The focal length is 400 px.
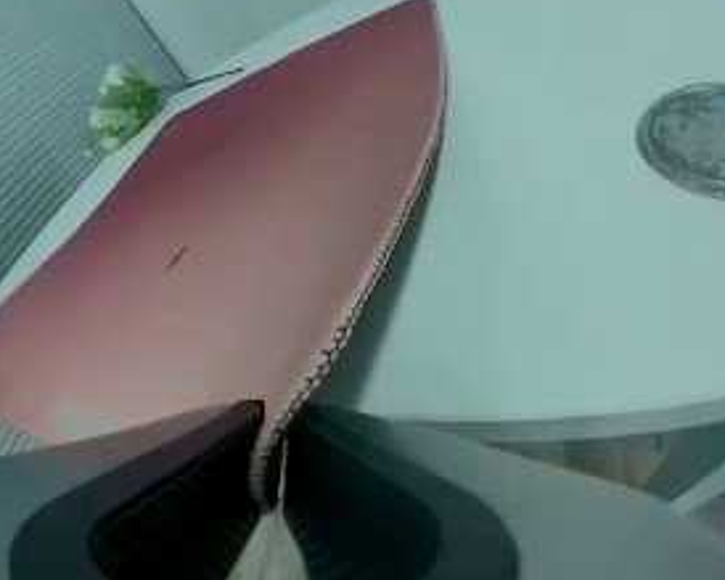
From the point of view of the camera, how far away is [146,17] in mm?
1050

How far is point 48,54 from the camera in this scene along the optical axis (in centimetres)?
73.5

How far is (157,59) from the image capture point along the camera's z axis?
3.496 feet

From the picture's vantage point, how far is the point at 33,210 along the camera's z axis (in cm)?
72.3

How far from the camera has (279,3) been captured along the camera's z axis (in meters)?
1.08

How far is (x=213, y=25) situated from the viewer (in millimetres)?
1113

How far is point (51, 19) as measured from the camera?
72.9 centimetres

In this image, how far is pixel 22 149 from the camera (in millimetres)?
698

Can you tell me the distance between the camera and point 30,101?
0.71 meters
